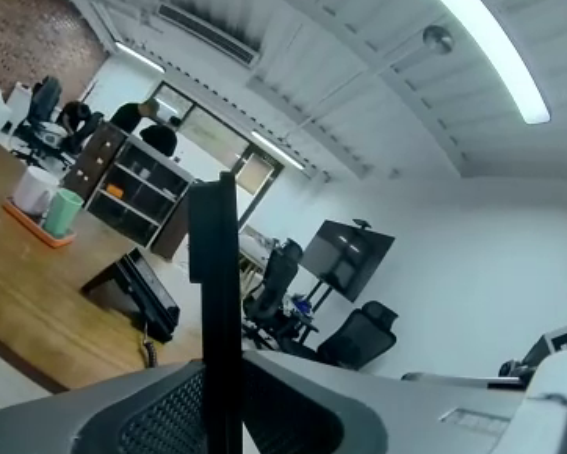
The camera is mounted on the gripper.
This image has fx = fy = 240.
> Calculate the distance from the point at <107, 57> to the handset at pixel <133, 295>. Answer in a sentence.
Between the point at <107, 57> and the handset at pixel <133, 295>, the distance is 5.75 m.
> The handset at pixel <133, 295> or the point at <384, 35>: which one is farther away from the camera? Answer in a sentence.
Seen from the camera, of the handset at pixel <133, 295> and the point at <384, 35> the further one is the point at <384, 35>.
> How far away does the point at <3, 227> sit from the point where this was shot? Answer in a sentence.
Along the camera's viewing axis, the point at <3, 227> is 0.24 m out.
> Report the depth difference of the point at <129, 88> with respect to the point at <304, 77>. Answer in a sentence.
Along the optical axis, the point at <129, 88> is offset behind the point at <304, 77> by 0.91 m.
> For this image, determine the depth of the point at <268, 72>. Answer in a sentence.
Measured from the camera, the point at <268, 72> is 2.82 m away.
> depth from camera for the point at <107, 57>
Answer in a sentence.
Along the camera's viewing axis, the point at <107, 57> is 3.34 m out.
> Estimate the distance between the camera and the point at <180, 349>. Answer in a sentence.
The point at <180, 349> appears at a camera distance of 0.39 m.
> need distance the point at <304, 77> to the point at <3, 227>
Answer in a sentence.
The segment joining the point at <304, 77> and the point at <3, 227> has a length of 3.04 m.
